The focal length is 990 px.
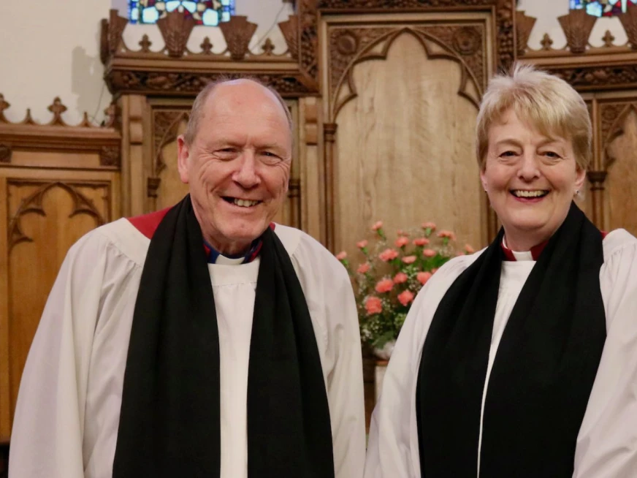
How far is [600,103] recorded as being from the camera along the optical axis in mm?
6407

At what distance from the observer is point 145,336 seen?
2.39 meters

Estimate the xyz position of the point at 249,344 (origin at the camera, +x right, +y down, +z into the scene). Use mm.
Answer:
(-175, 270, 2553)

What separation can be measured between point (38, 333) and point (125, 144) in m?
4.19

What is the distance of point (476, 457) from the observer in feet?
7.78

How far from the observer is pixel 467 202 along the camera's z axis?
21.4 feet

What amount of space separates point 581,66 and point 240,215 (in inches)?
176

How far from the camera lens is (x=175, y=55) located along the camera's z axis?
256 inches

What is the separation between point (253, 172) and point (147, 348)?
0.48 meters

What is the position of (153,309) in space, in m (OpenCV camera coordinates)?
(-0.39, 0.17, 2.42)

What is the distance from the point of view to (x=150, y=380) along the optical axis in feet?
7.78

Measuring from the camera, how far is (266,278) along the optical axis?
2565 millimetres

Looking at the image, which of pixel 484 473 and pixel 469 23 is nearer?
pixel 484 473

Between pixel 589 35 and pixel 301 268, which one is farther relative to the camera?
pixel 589 35

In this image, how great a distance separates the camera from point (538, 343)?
7.59 ft

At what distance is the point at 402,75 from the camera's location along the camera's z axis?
661 cm

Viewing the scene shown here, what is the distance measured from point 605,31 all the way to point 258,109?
4560 mm

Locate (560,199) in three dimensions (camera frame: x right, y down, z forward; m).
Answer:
(0.59, -0.10, 2.39)

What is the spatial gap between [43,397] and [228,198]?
63cm

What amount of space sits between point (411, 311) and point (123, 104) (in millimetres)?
4196

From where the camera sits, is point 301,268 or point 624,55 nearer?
point 301,268
